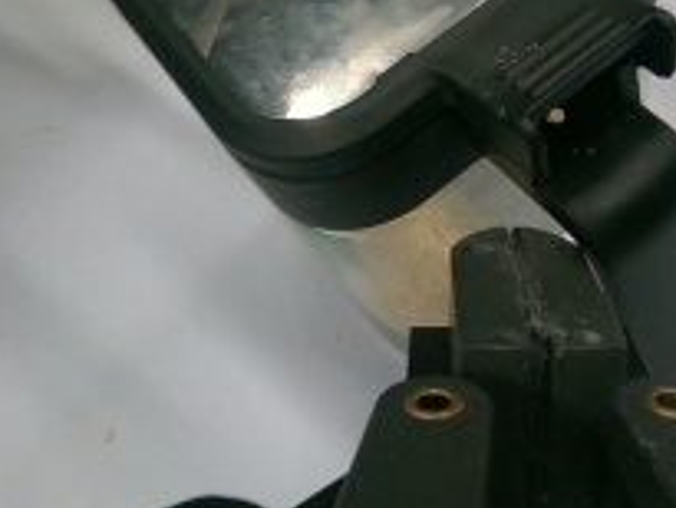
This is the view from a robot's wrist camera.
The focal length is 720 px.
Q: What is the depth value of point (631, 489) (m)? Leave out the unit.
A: 0.062
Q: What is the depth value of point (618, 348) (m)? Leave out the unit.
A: 0.070
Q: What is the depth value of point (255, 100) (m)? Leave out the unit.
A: 0.108
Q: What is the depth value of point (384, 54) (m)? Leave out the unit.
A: 0.104
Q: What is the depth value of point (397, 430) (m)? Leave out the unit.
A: 0.065
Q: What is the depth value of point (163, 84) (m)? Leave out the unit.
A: 0.243
